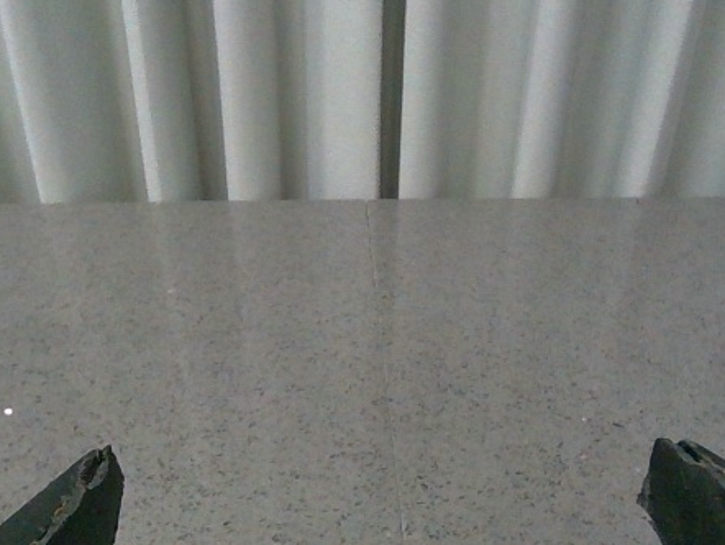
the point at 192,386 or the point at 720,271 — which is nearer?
the point at 192,386

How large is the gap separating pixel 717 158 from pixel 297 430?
588mm

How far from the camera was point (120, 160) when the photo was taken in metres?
0.713

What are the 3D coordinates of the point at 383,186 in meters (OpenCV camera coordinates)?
(0.020, -0.092, 0.716)

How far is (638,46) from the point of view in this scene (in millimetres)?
676

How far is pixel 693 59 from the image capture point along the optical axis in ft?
2.231

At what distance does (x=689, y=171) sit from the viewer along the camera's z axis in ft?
2.408

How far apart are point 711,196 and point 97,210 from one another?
628mm

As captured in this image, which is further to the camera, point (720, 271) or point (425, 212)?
point (425, 212)

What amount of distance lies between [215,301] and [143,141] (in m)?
0.266

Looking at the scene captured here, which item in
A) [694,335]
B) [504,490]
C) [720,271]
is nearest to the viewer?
[504,490]

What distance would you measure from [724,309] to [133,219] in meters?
0.507

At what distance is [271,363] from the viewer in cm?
41.3

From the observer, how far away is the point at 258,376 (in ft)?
1.312

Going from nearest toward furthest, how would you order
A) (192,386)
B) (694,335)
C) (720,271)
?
(192,386), (694,335), (720,271)

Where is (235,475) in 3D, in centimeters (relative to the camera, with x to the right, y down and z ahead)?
(-6.5, 10.3, 32.3)

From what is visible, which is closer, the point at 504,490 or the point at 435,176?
the point at 504,490

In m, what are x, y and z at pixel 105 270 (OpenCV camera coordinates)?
(-0.212, -0.002, 0.526)

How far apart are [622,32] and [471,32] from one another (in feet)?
0.488

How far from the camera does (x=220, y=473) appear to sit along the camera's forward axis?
32.2 cm

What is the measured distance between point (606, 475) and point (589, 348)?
0.121 metres

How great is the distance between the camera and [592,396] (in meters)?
0.393

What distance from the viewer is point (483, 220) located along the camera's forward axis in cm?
63.2
